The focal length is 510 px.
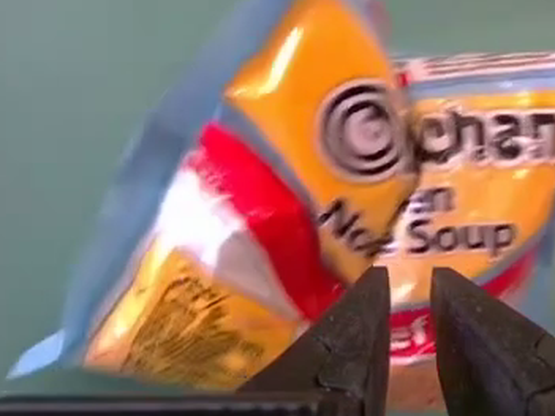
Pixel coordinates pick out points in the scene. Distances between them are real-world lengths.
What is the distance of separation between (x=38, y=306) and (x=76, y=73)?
0.219 ft

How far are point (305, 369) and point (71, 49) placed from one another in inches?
5.24

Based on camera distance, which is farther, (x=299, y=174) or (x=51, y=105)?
(x=51, y=105)

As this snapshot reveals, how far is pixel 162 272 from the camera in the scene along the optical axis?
0.129m

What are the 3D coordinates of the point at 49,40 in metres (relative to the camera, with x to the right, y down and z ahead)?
(-0.065, -0.049, 0.160)

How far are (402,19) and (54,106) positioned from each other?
123 mm

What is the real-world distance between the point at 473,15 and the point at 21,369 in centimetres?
19.7

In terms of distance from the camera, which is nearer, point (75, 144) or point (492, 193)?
point (492, 193)

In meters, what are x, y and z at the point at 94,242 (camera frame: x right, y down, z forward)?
(-0.051, 0.010, 0.156)

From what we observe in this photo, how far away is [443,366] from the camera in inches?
3.57

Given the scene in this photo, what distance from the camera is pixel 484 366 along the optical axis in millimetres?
69

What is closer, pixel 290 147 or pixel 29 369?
pixel 290 147

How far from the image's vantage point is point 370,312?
0.081m

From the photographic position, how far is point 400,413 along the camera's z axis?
0.562 feet

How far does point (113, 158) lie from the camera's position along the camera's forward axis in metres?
0.160

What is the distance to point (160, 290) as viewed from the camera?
13.0 centimetres

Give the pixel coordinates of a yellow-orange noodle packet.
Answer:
(328,211)

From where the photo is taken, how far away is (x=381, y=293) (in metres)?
0.089
